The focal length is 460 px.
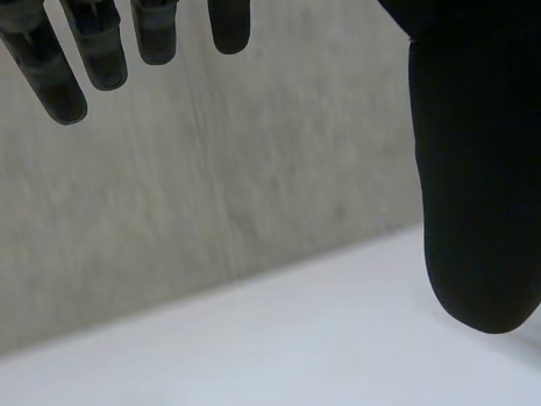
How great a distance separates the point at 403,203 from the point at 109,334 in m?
0.562

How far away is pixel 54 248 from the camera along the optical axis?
0.636 metres

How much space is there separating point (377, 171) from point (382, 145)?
0.046m

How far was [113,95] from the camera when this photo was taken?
0.643 metres

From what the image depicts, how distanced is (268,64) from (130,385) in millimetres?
507

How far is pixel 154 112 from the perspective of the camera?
26.34 inches

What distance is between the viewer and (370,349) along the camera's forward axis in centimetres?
51.1

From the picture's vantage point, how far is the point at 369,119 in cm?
81.4

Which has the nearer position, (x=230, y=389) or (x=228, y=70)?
(x=230, y=389)

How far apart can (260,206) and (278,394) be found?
1.152ft

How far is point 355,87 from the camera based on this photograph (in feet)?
2.611

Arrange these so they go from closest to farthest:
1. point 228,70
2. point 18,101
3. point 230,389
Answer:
point 230,389
point 18,101
point 228,70

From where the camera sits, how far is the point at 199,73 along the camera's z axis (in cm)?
68.8

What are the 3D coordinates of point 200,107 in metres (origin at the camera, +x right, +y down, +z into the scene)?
(-0.106, -0.144, 0.695)

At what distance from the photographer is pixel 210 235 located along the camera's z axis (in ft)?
2.382

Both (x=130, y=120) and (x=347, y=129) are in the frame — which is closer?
(x=130, y=120)

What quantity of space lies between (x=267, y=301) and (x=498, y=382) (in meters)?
0.331

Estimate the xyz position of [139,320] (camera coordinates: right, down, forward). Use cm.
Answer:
(-20.0, 17.9, 67.6)

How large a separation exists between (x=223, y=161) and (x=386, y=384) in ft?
1.351

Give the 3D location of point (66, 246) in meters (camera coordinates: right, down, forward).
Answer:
(-0.294, 0.062, 0.642)

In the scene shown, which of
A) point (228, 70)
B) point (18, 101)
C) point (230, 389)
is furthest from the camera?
point (228, 70)

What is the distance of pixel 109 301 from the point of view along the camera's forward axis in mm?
676
